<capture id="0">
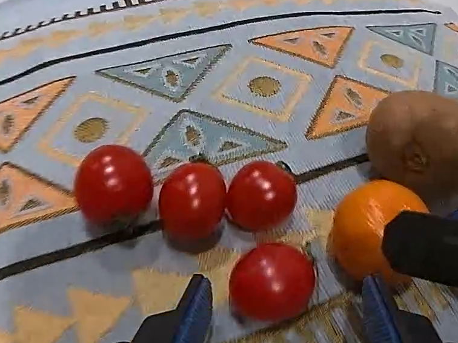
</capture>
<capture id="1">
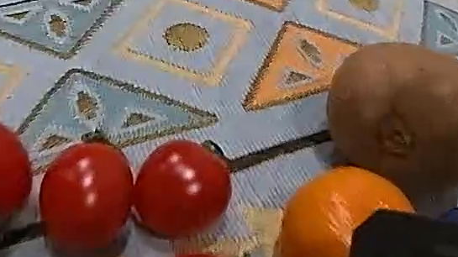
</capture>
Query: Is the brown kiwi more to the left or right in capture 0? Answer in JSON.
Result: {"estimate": "right"}
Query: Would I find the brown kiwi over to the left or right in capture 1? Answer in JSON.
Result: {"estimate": "right"}
